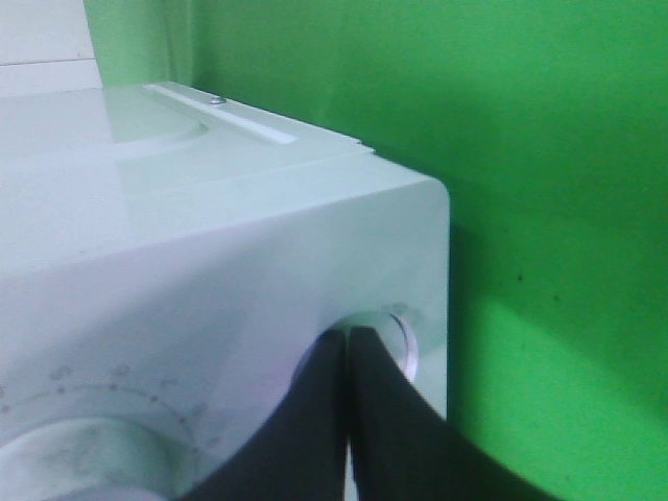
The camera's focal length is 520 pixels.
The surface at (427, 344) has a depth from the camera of 12.9 centimetres.
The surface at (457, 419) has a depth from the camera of 15.9 centimetres.
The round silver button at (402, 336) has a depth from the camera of 12.4 centimetres.
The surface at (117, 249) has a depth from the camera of 8.8 centimetres.
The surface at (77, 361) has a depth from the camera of 8.9 centimetres.
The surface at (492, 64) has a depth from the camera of 12.5 centimetres.
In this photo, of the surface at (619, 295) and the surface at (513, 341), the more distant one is the surface at (513, 341).
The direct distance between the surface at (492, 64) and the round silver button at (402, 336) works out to 6.8 centimetres.
